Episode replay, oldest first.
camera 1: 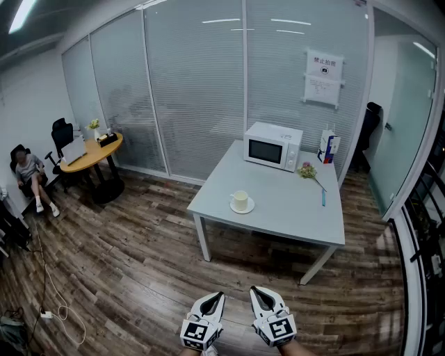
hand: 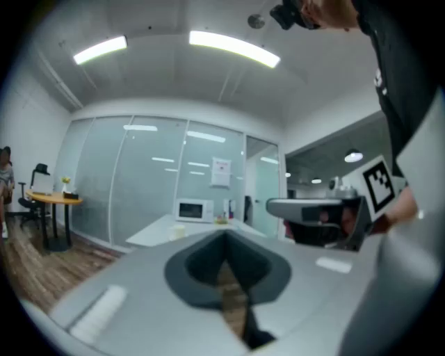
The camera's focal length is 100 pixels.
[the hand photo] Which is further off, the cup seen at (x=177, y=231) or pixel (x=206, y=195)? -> Pixel (x=206, y=195).
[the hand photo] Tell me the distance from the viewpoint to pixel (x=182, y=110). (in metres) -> 1.63 metres.
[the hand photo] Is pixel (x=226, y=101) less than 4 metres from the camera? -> Yep.
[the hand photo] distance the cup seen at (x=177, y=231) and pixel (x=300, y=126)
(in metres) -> 2.65 metres.
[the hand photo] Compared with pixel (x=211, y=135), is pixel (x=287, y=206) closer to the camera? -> Yep.
